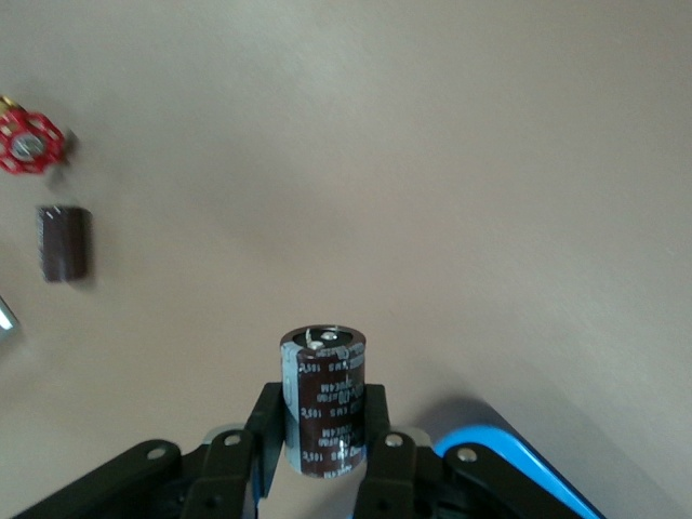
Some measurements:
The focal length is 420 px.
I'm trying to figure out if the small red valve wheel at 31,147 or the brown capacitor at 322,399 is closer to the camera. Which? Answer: the brown capacitor
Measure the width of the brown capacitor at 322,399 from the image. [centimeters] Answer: approximately 2.8cm
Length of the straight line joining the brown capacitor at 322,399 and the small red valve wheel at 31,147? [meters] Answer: approximately 0.320m
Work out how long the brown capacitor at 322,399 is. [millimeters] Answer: approximately 54mm
